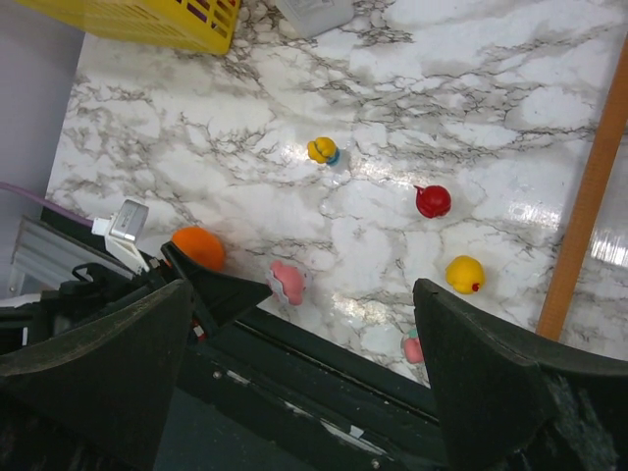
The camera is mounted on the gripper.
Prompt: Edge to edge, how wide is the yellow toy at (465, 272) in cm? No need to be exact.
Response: 4

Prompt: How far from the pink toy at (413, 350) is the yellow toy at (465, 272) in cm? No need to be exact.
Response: 9

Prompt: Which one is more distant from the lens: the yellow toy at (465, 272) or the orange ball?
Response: orange ball

